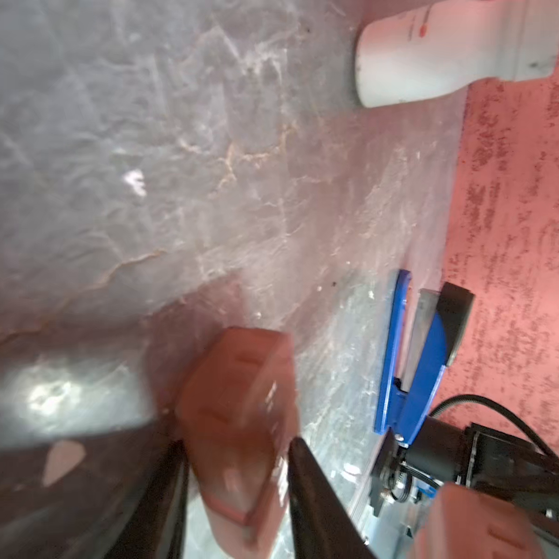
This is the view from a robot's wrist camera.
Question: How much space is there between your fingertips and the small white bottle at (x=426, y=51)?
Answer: 166 millimetres

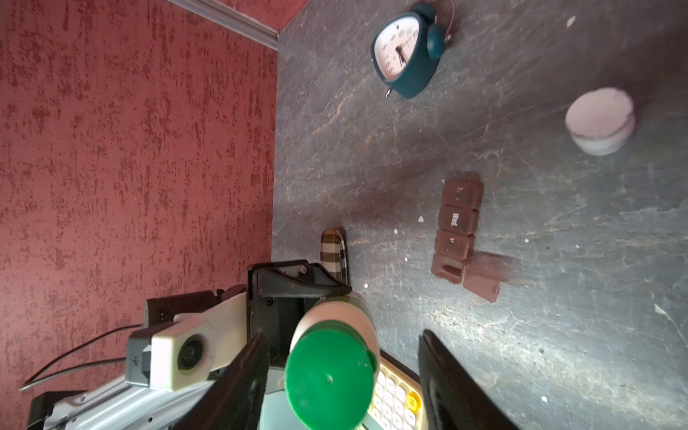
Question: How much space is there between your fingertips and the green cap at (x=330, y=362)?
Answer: 13 millimetres

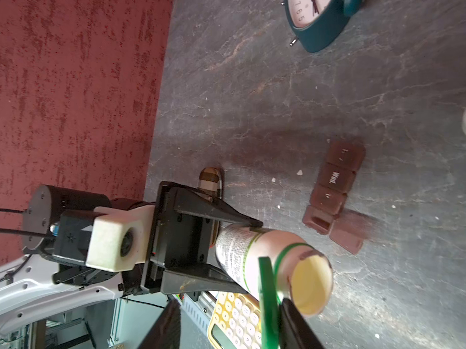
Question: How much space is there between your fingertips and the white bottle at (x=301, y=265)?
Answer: 55 millimetres

